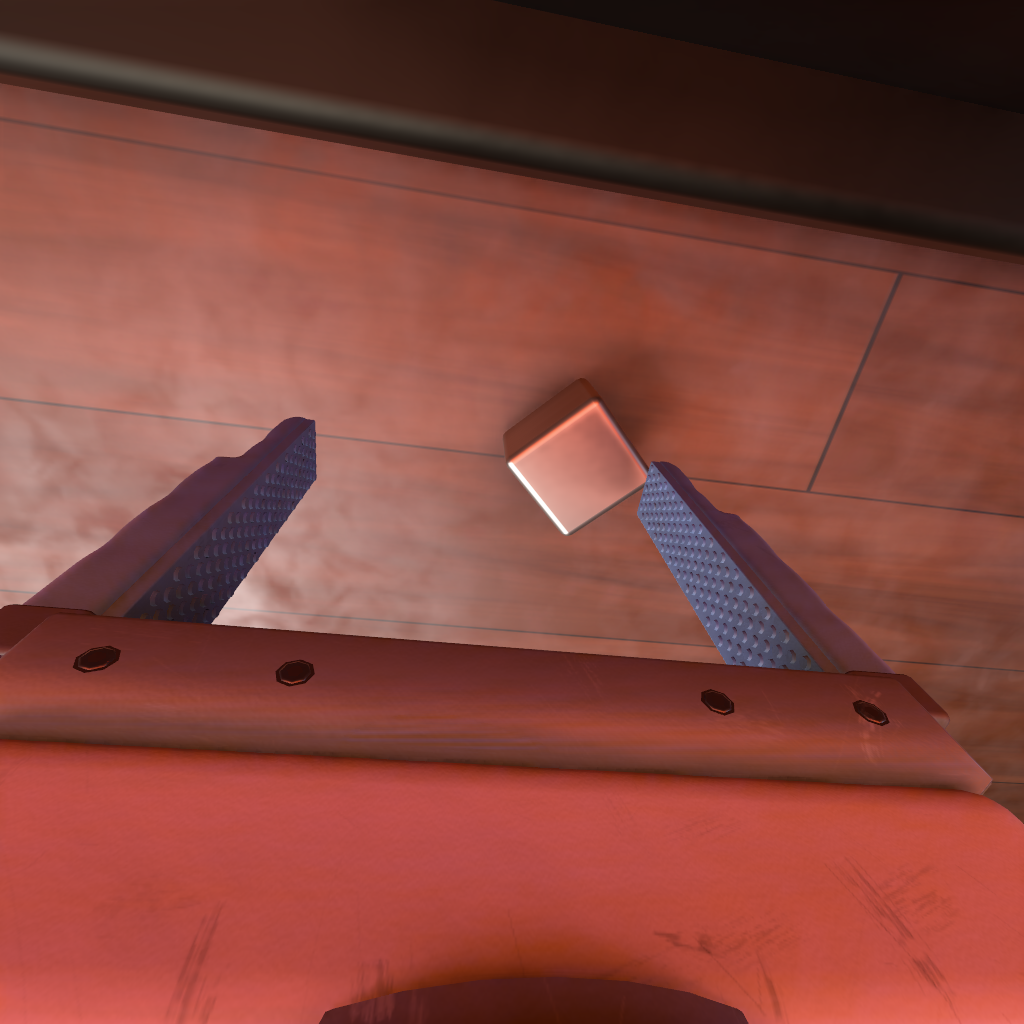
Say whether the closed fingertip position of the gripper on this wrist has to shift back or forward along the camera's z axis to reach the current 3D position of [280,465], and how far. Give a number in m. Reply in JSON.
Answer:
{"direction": "back", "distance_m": 0.048}

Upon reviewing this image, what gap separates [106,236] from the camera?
0.217 meters

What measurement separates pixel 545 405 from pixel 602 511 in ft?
0.187

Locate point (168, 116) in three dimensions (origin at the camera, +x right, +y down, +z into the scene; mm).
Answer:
(-130, -150, 200)

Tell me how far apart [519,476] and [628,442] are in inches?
1.94

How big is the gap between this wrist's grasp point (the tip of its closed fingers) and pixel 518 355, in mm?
70

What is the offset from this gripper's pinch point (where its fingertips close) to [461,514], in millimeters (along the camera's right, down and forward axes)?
(-17, 18, 75)

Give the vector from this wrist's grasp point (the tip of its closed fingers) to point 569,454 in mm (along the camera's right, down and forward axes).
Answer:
(35, -8, 20)

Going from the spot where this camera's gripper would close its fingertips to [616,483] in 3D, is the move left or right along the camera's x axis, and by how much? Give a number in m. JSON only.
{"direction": "right", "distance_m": 0.057}

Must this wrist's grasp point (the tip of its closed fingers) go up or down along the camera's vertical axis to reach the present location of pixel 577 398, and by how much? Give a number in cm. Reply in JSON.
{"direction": "up", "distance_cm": 3.2}

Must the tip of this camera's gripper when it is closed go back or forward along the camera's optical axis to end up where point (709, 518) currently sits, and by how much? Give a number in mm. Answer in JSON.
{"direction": "back", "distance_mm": 43}

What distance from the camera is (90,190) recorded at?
0.687ft

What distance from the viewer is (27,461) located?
256 mm

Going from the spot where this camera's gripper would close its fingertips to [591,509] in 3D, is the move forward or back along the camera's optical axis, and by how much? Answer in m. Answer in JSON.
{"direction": "forward", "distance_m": 0.033}

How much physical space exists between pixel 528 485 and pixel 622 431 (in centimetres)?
4.7

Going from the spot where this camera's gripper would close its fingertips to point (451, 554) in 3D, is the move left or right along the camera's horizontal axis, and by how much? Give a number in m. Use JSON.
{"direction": "left", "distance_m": 0.023}

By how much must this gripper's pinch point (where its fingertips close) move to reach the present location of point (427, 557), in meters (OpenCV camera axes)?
(-0.036, 0.042, 0.086)

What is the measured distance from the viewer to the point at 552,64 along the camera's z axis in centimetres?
16.8

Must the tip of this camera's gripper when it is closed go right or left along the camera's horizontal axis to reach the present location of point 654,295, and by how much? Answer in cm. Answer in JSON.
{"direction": "right", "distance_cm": 7.5}

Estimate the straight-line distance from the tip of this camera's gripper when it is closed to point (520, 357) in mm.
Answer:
70
